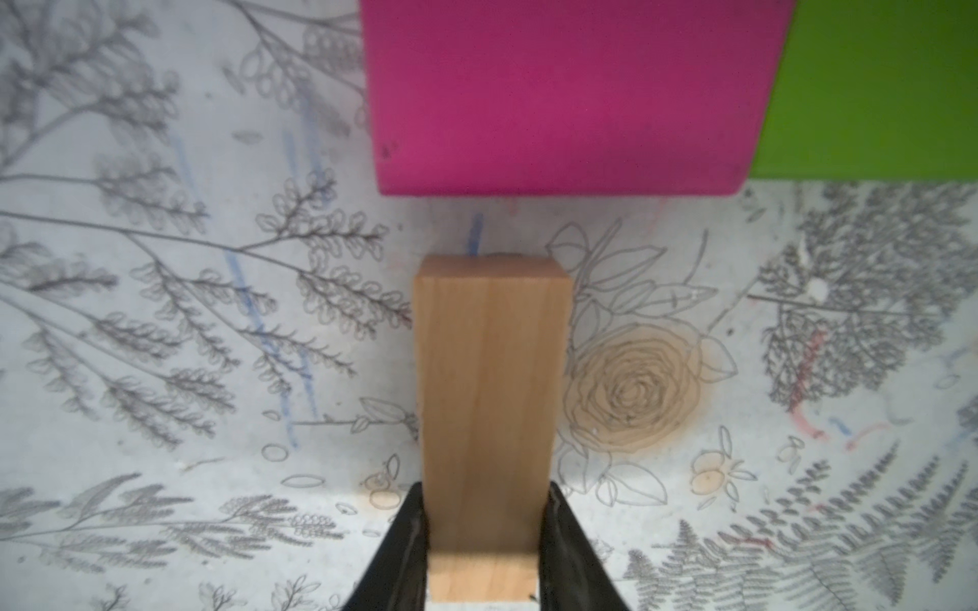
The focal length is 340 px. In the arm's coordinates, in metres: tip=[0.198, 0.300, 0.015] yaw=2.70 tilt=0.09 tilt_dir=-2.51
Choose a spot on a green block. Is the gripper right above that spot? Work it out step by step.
Green block: pixel (874, 98)
Where the gripper would land: (486, 500)
Offset right in the image ≈ 0.061 m
Offset up in the image ≈ 0.090 m
Image right, in the arm's axes = (cos(yaw), sin(yaw)) = (cos(2.70), sin(2.70)) = (-0.904, 0.427)
Image up, in the arm's axes = (-sin(yaw), cos(yaw)) = (-0.427, -0.904)
Move = offset right · image right + offset up · image up = 0.061 · (-0.904, 0.427) + 0.090 · (-0.427, -0.904) = (-0.094, -0.055) m
New position = tip + move = (0.198, 0.300) + (-0.094, -0.055) = (0.104, 0.245) m
Length of the move = √((-0.094)² + (-0.055)²) = 0.109 m
Lined up (within 0.02 m)? 0.109 ≥ 0.02, so no
